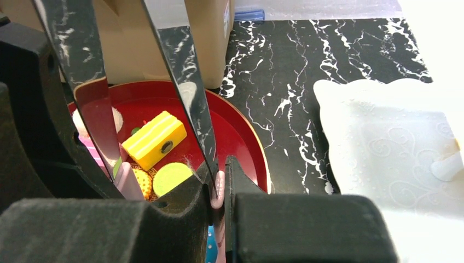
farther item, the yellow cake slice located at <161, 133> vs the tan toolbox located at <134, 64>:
The tan toolbox.
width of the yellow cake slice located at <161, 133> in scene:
4.1 centimetres.
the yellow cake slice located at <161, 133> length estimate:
6.5 centimetres.
